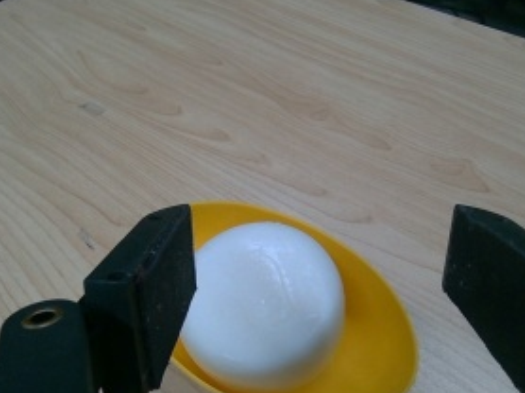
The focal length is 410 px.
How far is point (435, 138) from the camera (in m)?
0.280
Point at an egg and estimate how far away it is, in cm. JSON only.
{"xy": [263, 324], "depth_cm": 14.4}
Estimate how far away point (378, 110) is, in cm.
30.0
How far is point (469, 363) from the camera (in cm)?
19.3
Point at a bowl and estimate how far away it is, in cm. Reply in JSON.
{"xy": [361, 384], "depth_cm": 15.2}
